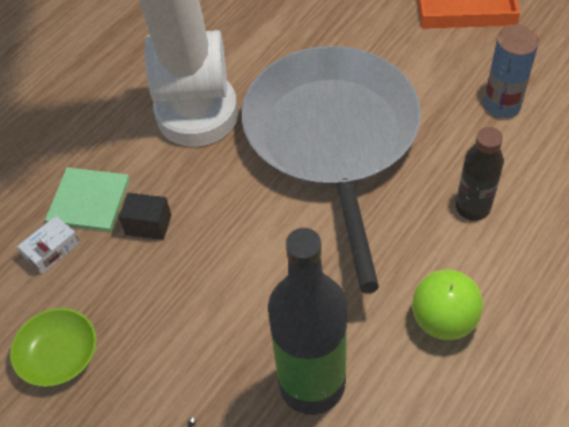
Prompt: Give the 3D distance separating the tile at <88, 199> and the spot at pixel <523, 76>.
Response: roughly 590 mm

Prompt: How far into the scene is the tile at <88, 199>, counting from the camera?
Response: roughly 1098 mm

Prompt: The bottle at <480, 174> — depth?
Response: roughly 979 mm

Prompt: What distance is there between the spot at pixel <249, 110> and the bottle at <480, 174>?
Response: roughly 334 mm

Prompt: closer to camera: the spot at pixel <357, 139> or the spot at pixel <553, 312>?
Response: the spot at pixel <553, 312>

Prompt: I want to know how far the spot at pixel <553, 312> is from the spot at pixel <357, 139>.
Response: roughly 348 mm

